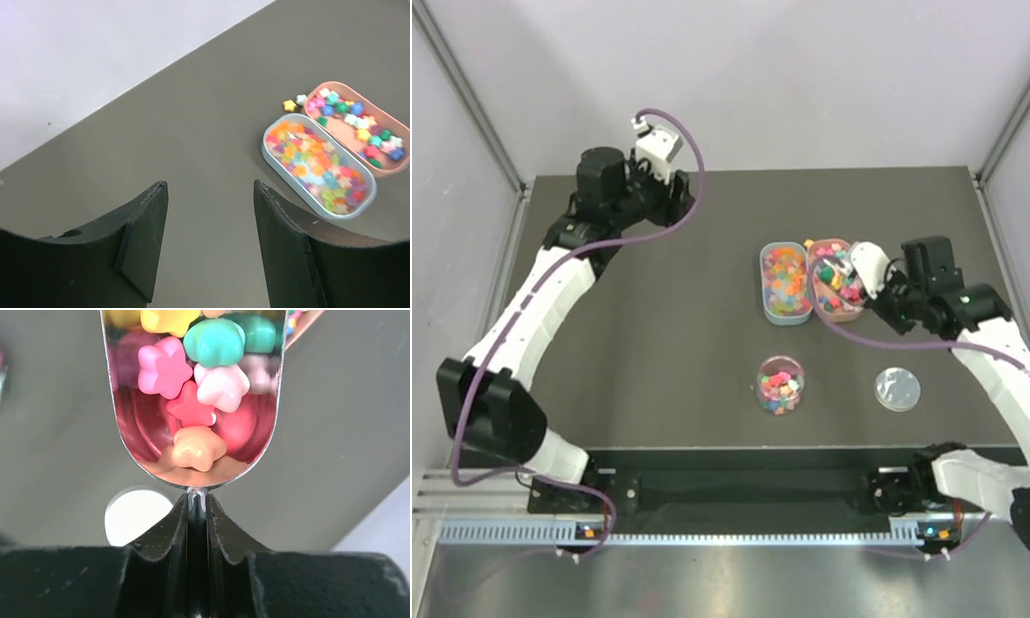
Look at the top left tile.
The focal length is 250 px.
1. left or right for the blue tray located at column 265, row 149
right
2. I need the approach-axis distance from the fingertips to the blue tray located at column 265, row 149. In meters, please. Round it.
approx. 0.21m
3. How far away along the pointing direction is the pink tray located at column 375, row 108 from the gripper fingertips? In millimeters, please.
approx. 271mm
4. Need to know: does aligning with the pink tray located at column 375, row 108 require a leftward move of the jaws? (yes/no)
no
